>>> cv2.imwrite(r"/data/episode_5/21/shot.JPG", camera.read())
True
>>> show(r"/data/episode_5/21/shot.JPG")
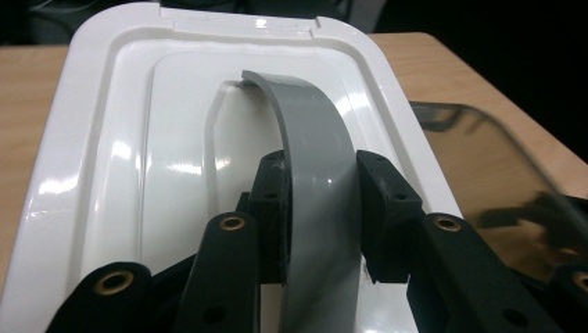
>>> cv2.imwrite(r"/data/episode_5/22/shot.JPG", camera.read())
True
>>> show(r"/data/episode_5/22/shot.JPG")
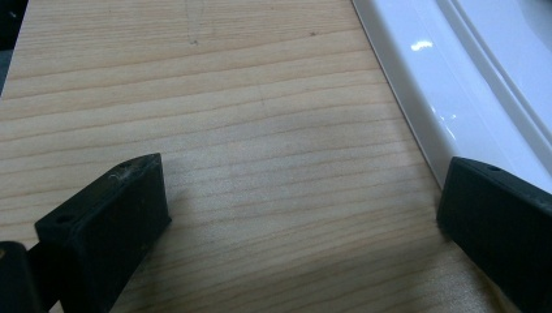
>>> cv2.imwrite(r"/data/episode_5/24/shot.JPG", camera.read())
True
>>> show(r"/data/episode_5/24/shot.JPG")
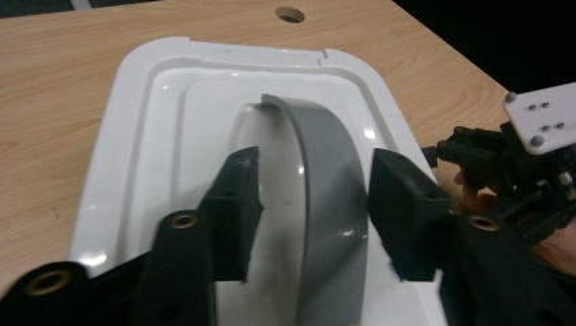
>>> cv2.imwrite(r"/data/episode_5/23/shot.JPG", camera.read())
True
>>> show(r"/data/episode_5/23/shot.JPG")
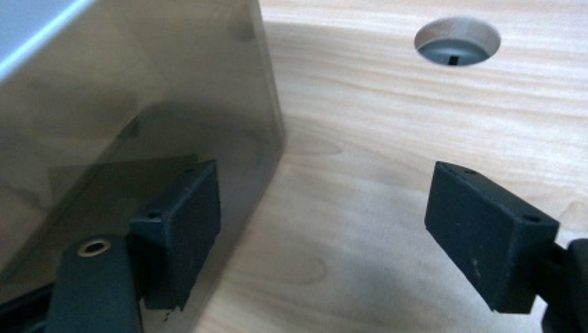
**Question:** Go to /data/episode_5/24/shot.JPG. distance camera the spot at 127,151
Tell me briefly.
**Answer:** Close to 5.3 inches.

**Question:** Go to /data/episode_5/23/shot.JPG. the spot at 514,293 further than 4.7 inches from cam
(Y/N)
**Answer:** N

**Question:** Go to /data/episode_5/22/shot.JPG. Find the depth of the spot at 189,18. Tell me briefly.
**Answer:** Its depth is about 5.3 inches.

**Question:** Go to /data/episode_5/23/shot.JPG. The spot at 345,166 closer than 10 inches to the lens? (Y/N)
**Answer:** Y

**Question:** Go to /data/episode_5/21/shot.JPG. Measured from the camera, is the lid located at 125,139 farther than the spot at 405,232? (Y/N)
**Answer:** Y

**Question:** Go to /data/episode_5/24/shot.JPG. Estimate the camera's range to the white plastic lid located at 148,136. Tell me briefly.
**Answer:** It's roughly 5.9 inches from the lens.

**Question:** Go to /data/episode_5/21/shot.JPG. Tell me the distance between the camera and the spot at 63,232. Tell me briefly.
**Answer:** 3.7 inches, roughly.

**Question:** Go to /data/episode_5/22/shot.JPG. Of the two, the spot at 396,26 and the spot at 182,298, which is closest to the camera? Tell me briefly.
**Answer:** The spot at 182,298 is nearer the lens.

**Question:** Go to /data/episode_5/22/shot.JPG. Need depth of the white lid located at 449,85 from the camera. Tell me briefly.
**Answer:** Approximately 4.7 inches.

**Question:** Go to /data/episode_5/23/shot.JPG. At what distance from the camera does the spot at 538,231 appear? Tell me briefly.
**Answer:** Maybe 2.5 inches.

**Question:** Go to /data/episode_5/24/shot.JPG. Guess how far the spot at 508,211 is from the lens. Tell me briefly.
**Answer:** 8.6 inches from the camera.

